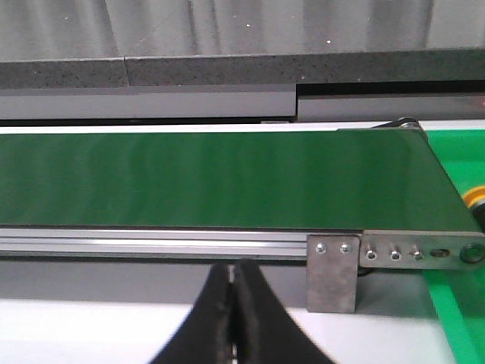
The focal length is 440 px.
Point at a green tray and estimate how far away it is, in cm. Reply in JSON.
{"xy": [479, 307], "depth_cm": 31.1}
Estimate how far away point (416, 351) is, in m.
0.29
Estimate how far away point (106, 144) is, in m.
0.42
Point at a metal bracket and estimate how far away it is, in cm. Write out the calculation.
Pixel: (332, 254)
Opposite edges: (306, 272), (356, 274)
Size in the image = √((356 - 306)² + (274 - 272)²) = 50 px
Physical size ≈ 3.3 cm
Distance = focal length × physical size / size in the image = 440 × 3.3 / 50 = 29.0 cm
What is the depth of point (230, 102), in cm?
60.6
